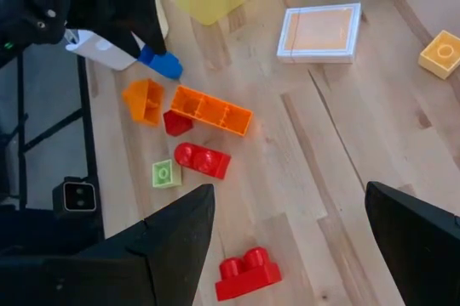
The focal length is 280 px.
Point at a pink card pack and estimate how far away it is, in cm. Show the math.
Position in the image: (319, 32)
Endpoints: (281, 31), (357, 32)
Size in pixels = √((357 − 281)² + (32 − 31)²) = 76 px
Actual size ≈ 9.1 cm
Distance from the camera = focal length × actual size ÷ size in pixels = 280 × 9.1 ÷ 76 = 33.5 cm
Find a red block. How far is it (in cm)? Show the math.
Position in the image: (247, 274)
Endpoints: (215, 283), (275, 261)
Size in pixels = √((275 − 215)² + (283 − 261)²) = 64 px
Actual size ≈ 6.6 cm
Distance from the camera = focal length × actual size ÷ size in pixels = 280 × 6.6 ÷ 64 = 28.9 cm
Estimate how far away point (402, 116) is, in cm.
28.7
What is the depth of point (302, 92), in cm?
33.6
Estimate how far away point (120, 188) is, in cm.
41.4
